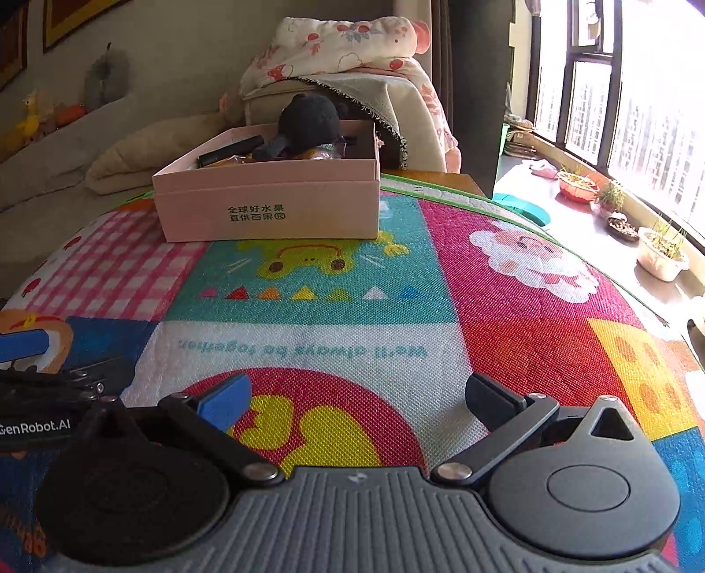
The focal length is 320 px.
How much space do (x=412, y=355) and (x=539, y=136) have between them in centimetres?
363.9

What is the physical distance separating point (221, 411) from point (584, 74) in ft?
10.824

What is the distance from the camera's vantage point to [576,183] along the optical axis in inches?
71.23

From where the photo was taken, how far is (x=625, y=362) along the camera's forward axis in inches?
6.21

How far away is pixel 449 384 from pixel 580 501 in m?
0.115

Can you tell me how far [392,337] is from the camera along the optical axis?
181 mm

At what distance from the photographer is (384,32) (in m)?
0.398

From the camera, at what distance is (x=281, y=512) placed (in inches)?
1.77

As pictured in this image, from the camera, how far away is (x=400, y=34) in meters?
0.392

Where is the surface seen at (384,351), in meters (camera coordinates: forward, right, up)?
(0.173, 0.015, -0.029)

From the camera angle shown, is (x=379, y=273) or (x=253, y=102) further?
(x=253, y=102)

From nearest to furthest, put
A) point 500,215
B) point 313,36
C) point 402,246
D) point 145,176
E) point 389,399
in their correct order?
point 389,399, point 402,246, point 500,215, point 313,36, point 145,176

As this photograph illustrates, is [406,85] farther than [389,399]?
Yes

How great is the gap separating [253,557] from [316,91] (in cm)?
47.2

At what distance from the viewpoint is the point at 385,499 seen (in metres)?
0.049

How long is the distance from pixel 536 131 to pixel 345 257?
3702 millimetres

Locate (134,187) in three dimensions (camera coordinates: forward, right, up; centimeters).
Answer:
(64.4, -54.7, 26.7)

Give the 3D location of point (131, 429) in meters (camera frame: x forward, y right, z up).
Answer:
(0.064, -0.057, -0.033)

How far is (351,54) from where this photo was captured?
1.342ft

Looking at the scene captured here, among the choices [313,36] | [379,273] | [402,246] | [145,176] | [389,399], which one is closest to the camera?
[389,399]

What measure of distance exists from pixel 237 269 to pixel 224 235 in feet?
0.165

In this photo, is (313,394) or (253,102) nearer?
(313,394)

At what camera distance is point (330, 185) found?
9.32 inches
